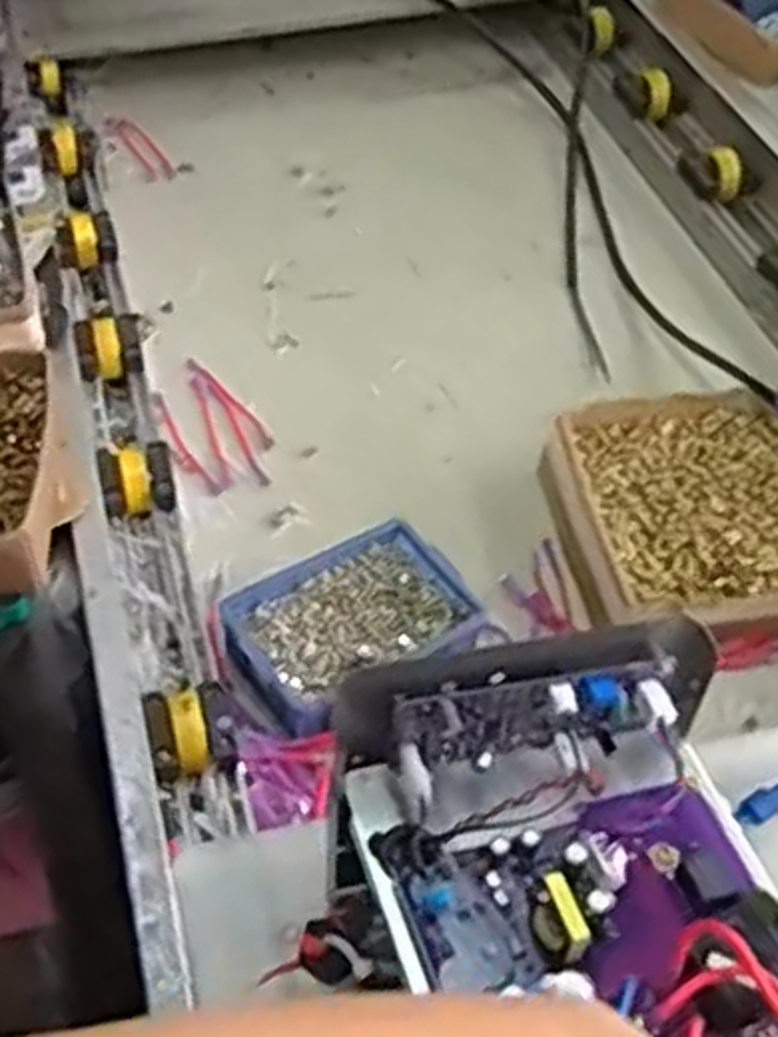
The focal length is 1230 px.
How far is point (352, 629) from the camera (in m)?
0.775
